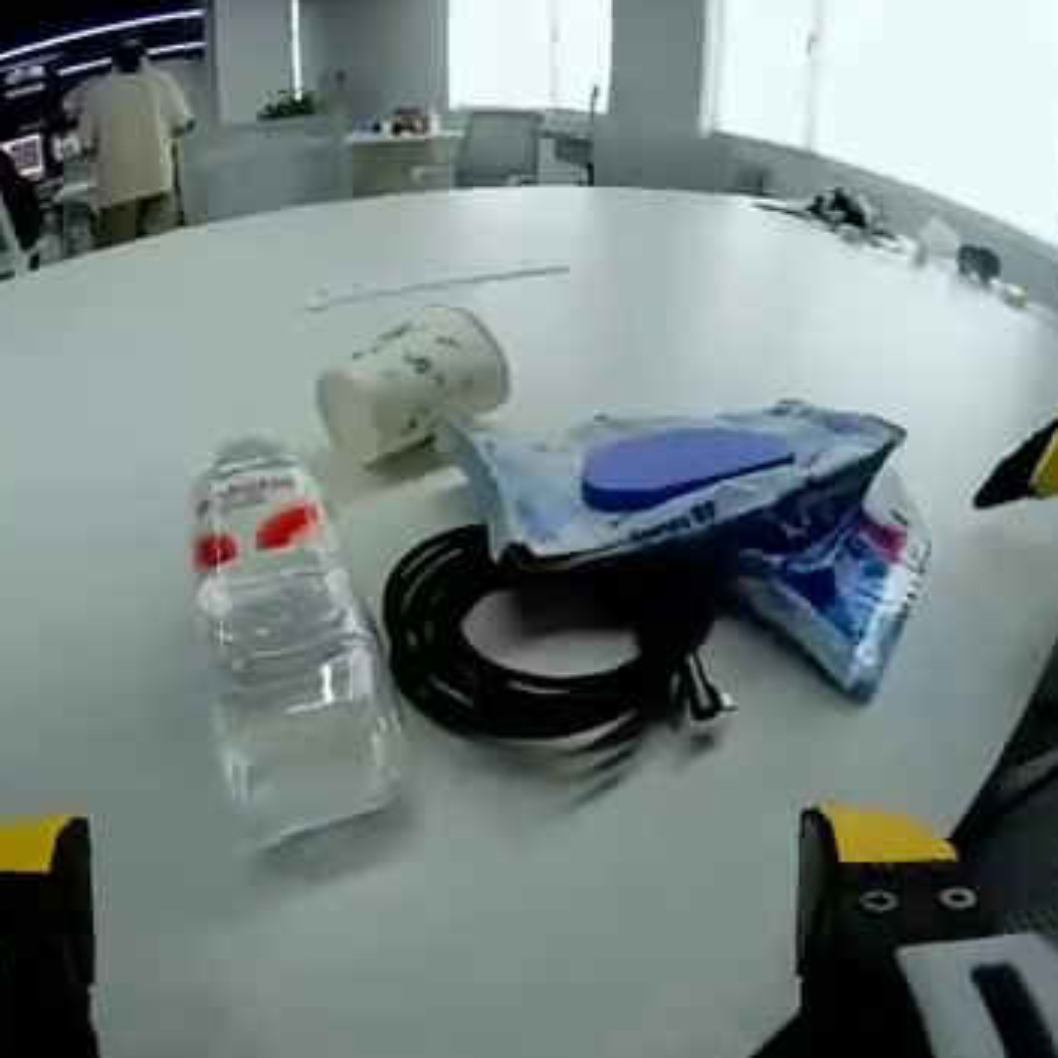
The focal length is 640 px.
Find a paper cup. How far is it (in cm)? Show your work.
Position in the image: (429, 369)
Edge pixels: (326, 421), (495, 341)
Size in pixels = sqrt((495 - 326)^2 + (421 - 341)^2) = 187 px
True size: about 9.6 cm
Distance = focal length * true size / size in pixels = 640 * 9.6 / 187 = 32.9 cm
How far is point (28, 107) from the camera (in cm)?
207.9
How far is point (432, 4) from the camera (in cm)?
356.1
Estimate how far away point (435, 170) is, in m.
2.91
